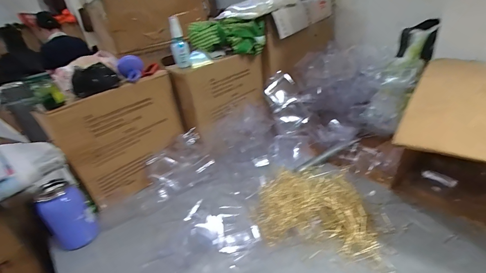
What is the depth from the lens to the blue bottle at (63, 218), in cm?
51.9
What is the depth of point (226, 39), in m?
0.70
